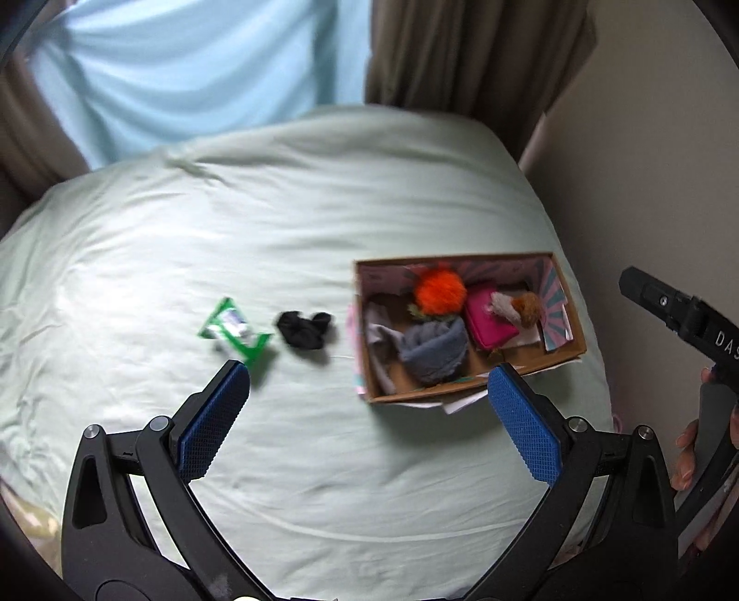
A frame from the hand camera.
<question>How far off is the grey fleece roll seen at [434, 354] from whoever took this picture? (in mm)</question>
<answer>approx. 340 mm</answer>
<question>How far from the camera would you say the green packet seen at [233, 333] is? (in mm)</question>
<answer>approx. 358 mm</answer>
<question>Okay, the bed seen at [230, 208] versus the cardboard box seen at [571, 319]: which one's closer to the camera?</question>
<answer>the cardboard box</answer>
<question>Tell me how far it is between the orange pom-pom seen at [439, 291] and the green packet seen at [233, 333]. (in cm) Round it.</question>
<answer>approx. 28 cm</answer>
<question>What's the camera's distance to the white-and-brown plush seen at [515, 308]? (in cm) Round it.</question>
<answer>approx. 38 cm</answer>
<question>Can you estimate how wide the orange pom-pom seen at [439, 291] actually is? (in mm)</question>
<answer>approx. 70 mm</answer>
